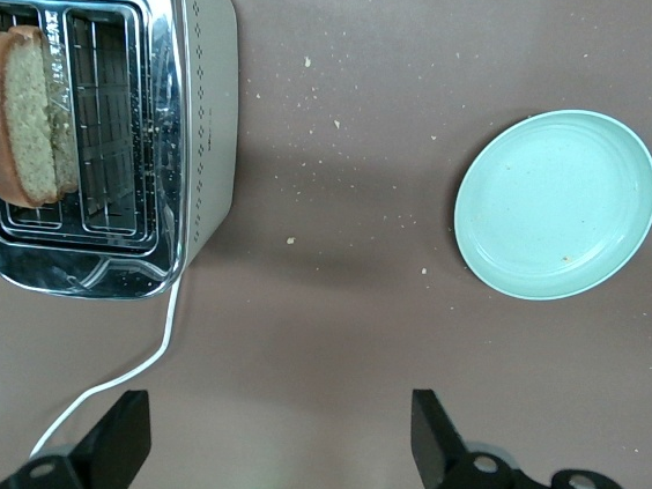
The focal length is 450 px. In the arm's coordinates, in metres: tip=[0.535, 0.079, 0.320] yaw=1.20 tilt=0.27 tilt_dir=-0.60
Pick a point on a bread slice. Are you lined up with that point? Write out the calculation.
Bread slice: pixel (14, 135)
Spot straight below the gripper: (318, 181)
Offset right in the image: about -0.157 m
Offset up in the image: about 0.082 m
Image right, in the arm's axes = (cos(yaw), sin(yaw)) = (cos(1.20), sin(1.20)) = (0.362, 0.932)
Image up, in the arm's axes = (-sin(yaw), cos(yaw)) = (-0.932, 0.362)
Move = offset right * image right + offset up * image up = -0.157 * (0.362, 0.932) + 0.082 * (-0.932, 0.362) = (-0.133, -0.117) m
Goal = tip + move = (0.535, 0.079) + (-0.133, -0.117) = (0.402, -0.038) m
Length of the move = sqrt((-0.133)^2 + (-0.117)^2) = 0.177 m
Lined up (within 0.02 m)? 0.177 >= 0.02, so no
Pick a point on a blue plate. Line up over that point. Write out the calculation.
Blue plate: pixel (556, 202)
Spot straight below the gripper: (318, 181)
Offset right in the image: about 0.247 m
Offset up in the image: about -0.024 m
Image right, in the arm's axes = (cos(yaw), sin(yaw)) = (cos(1.20), sin(1.20)) = (0.362, 0.932)
Image up, in the arm's axes = (-sin(yaw), cos(yaw)) = (-0.932, 0.362)
Move = offset right * image right + offset up * image up = 0.247 * (0.362, 0.932) + (-0.024) * (-0.932, 0.362) = (0.112, 0.222) m
Goal = tip + move = (0.535, 0.079) + (0.112, 0.222) = (0.647, 0.301) m
Length of the move = sqrt(0.112^2 + 0.222^2) = 0.249 m
Lined up already (within 0.02 m)? 0.249 >= 0.02, so no
